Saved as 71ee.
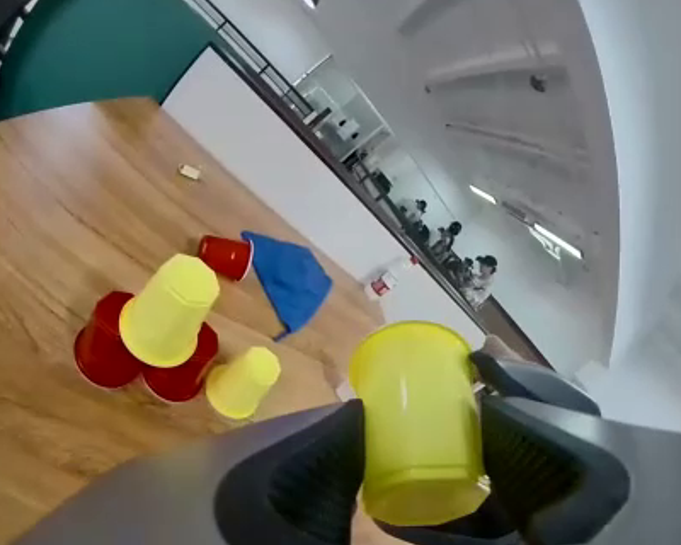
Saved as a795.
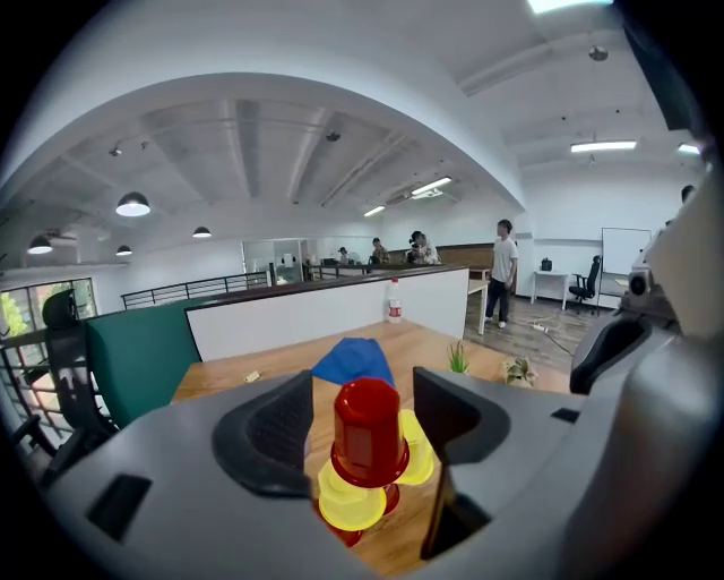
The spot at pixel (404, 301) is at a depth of 95cm.
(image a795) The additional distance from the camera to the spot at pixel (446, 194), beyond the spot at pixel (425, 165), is 59cm.
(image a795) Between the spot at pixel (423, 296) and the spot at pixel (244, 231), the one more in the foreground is the spot at pixel (423, 296).
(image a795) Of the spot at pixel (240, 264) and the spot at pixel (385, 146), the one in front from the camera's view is the spot at pixel (385, 146).
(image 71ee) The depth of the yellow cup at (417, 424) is 8cm.
